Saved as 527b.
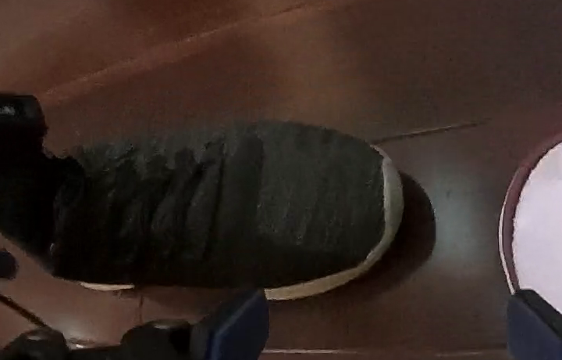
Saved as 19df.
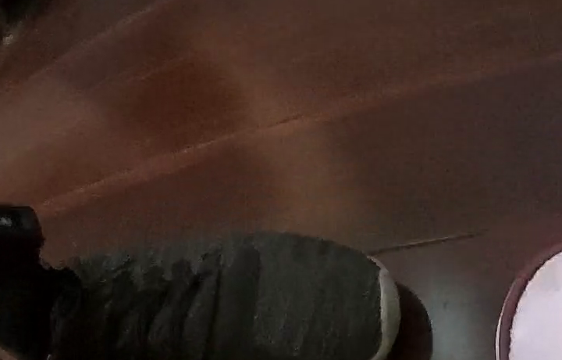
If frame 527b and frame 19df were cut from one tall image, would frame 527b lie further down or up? Down.
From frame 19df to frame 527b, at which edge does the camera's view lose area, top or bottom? Top.
